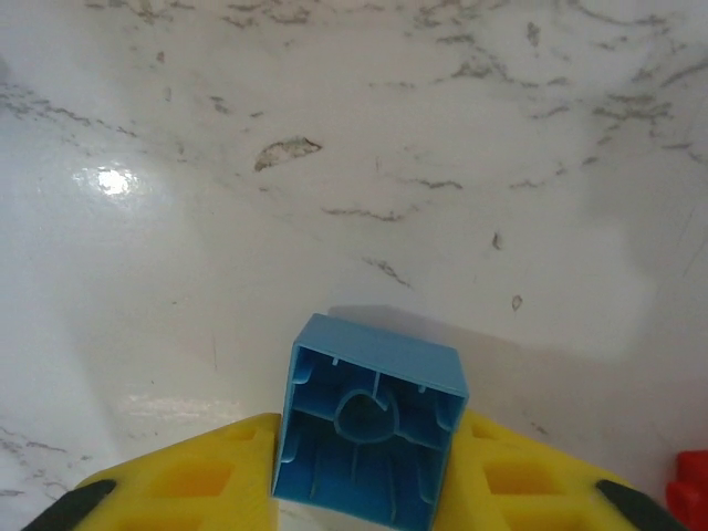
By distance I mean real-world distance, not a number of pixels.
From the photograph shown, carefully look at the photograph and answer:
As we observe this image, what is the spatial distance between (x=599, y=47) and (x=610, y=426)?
0.08m

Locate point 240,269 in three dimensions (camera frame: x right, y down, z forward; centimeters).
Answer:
(-2.5, 0.0, 9.8)

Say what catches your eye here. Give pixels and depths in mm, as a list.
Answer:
- small blue brick [371, 437]: 82 mm

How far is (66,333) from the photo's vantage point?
103 millimetres

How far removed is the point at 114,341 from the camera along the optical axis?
0.337 ft

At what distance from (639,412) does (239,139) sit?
0.11 m

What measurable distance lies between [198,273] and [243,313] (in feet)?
0.04

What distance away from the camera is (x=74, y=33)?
9.0 cm

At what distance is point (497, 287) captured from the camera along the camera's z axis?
0.312ft

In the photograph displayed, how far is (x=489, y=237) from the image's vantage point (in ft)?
0.31

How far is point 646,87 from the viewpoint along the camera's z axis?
0.09 m

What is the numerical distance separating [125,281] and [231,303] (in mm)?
25

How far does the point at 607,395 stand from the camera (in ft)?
0.32

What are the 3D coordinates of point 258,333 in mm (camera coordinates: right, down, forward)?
(-22, 15, 100)

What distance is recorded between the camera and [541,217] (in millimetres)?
92
